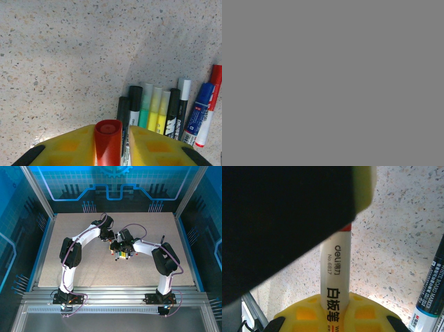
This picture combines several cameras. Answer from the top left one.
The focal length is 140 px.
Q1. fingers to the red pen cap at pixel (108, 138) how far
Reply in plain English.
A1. The gap from the gripper tips to the red pen cap at pixel (108, 138) is around 0.015 m.

